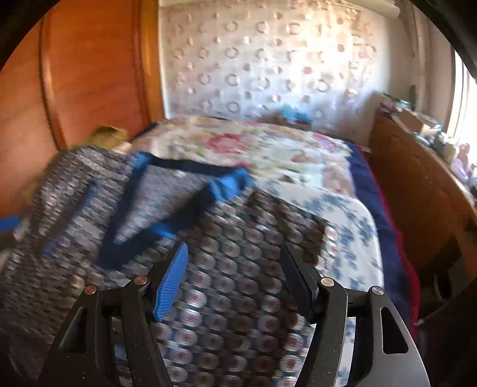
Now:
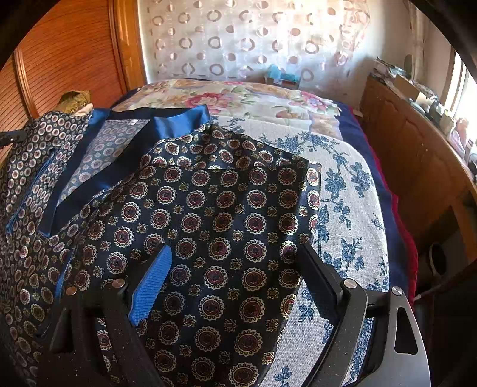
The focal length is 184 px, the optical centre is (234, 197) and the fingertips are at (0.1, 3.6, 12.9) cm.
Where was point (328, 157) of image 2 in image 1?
[342, 215]
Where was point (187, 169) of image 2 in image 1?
[243, 228]
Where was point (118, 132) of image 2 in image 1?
[167, 183]
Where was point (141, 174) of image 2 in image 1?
[205, 229]
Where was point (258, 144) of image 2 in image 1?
[291, 208]
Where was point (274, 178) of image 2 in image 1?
[305, 236]
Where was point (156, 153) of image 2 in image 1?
[215, 212]
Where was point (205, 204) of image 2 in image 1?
[260, 256]
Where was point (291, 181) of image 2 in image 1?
[317, 238]
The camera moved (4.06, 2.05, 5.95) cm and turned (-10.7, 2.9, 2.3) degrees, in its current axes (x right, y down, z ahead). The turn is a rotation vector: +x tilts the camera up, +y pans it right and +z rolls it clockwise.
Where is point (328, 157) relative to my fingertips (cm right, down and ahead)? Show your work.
Same point in image 1: (342, 215)
Lens distortion: too large to triangulate
Depth: about 18.1 cm
Right of the camera: about 10.5 cm
Down from the camera: about -4.4 cm
From the fingertips = (right, down, depth) - fingertips = (10.5, -4.4, 18.1) - (0.1, 3.6, 12.9) = (10.4, -8.0, 5.2) cm
If I closed now, would that point be between the fingertips? no
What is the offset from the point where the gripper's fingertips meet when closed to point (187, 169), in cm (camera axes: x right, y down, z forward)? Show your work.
Same point in image 1: (243, 228)
Lens distortion: small
Without the rotation = (243, 228) rotated by (10.7, -2.9, -2.3) degrees = (234, 193)
Parallax in x = 234 - 187 = 47 px
Pixels from centre = 234 - 234 = 0 px
Depth = (focal length * move right - pixels from centre * move ahead) / parallax = (184 * 4.06 - 0 * 5.95) / 47 = (747.04 - 0) / 47 = 747.04 / 47 = 15.9 cm
Right of the camera: about -4.2 cm
Down from the camera: about -2.5 cm
From the fingertips = (right, down, depth) - fingertips = (-4.2, -2.5, 15.9) - (0.1, 3.6, 12.9) = (-4.3, -6.1, 3.0) cm
If I closed now, would that point be between the fingertips? no
